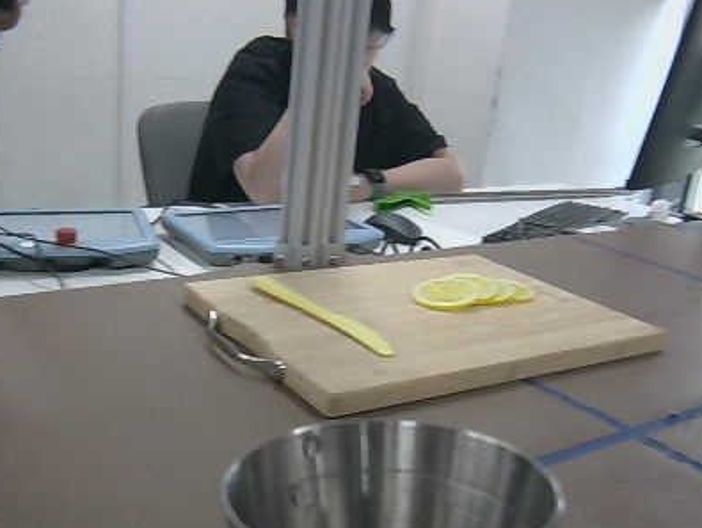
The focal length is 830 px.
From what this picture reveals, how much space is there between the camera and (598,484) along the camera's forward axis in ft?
1.545

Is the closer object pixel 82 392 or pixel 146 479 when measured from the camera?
pixel 146 479

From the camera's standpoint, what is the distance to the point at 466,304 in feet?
2.268

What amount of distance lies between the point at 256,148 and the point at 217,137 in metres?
0.085

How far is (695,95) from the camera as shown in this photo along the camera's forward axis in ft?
4.224

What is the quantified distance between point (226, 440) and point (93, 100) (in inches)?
91.02

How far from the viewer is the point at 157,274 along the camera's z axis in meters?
1.093

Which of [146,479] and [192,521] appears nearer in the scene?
[192,521]

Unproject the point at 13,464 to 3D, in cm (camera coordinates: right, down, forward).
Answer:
(-18.2, 10.8, 43.1)

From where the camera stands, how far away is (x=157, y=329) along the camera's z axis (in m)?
0.637

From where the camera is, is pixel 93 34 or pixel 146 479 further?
pixel 93 34

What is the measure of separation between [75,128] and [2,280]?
5.491ft

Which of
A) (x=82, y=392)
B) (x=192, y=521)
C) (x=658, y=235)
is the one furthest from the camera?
(x=658, y=235)

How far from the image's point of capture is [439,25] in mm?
2805

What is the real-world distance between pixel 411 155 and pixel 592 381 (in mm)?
1213

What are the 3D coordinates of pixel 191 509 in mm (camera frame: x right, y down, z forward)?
(-81, 124, 407)

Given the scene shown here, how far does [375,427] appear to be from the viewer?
9.48 inches

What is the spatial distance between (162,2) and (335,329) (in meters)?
2.263

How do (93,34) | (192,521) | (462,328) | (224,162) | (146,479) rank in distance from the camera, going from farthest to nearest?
(93,34) > (224,162) > (462,328) > (146,479) > (192,521)

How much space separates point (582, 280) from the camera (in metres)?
0.880

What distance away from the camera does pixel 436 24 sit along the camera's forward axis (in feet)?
9.238

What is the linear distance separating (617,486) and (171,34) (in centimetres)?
246.6

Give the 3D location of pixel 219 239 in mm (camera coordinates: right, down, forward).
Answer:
(-188, -36, 1182)
